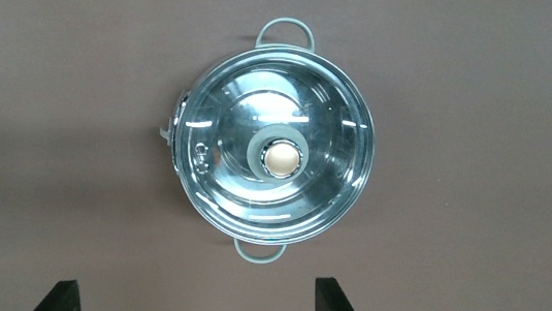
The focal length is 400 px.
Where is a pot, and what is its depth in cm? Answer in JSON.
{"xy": [268, 135], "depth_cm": 44.4}
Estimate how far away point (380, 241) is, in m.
0.640
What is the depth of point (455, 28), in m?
0.591
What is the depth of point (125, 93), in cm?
59.5
